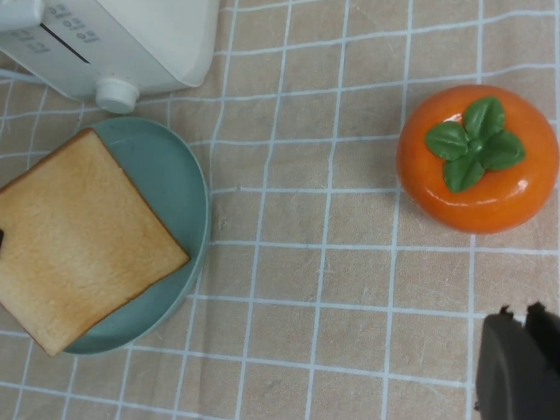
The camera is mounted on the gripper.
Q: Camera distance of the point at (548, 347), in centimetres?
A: 9 centimetres
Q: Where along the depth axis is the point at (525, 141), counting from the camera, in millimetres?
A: 285 millimetres
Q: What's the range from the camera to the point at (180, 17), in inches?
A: 15 inches
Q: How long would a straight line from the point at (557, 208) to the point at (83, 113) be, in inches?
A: 15 inches
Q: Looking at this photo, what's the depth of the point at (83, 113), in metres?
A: 0.50 metres
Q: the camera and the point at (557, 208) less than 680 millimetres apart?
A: Yes
